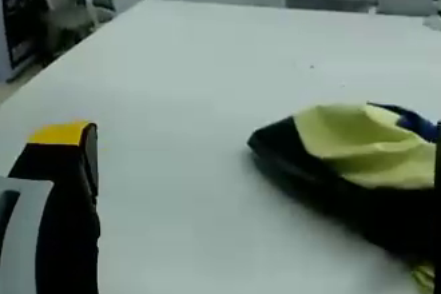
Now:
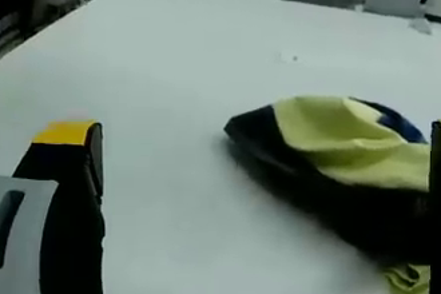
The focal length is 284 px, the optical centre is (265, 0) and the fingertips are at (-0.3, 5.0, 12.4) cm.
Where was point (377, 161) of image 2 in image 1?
[397, 163]
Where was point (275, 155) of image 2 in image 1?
[299, 165]
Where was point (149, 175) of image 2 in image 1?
[174, 192]
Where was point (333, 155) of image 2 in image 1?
[354, 161]
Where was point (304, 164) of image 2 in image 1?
[327, 172]
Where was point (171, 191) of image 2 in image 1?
[198, 206]
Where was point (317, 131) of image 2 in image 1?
[338, 138]
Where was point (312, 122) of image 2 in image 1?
[332, 129]
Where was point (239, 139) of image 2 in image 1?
[263, 152]
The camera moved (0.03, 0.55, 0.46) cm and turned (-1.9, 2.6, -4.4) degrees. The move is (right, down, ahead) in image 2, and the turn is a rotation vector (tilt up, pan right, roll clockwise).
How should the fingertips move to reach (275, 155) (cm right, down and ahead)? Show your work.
Same point in image 1: (299, 165)
Lens distortion: too large to triangulate
Depth by eye: about 23.2 cm
Right of the camera: about 0.9 cm
Down from the camera: about 14.2 cm
Offset = (right, down, depth) - fingertips = (0.9, 14.2, 23.2) - (-0.3, 5.0, 12.4) = (1.2, 9.2, 10.8) cm
Between the fingers? no
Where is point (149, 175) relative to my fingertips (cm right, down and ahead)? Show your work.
Same point in image 1: (174, 192)
Lens distortion: too large to triangulate
Depth by eye: about 19.7 cm
Right of the camera: about -10.2 cm
Down from the camera: about 15.2 cm
Offset = (right, down, depth) - fingertips = (-10.2, 15.2, 19.7) - (-0.3, 5.0, 12.4) = (-9.9, 10.2, 7.3) cm
Between the fingers? no
